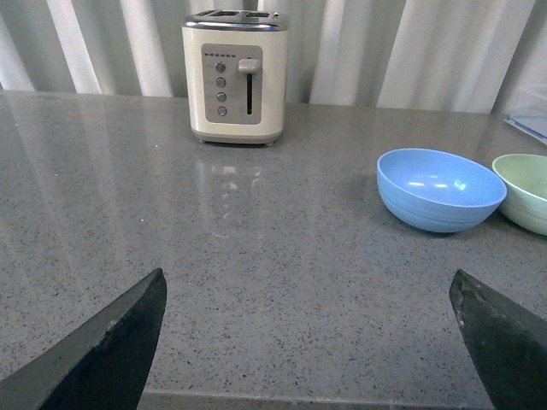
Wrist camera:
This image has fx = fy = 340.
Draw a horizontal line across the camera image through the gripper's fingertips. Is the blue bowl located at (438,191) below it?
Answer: No.
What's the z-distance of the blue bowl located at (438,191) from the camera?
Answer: Estimated at 0.422m.
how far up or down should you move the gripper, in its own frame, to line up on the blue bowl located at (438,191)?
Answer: It's 0.122m down.
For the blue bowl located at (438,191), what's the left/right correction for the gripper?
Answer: It comes to 0.196m right.
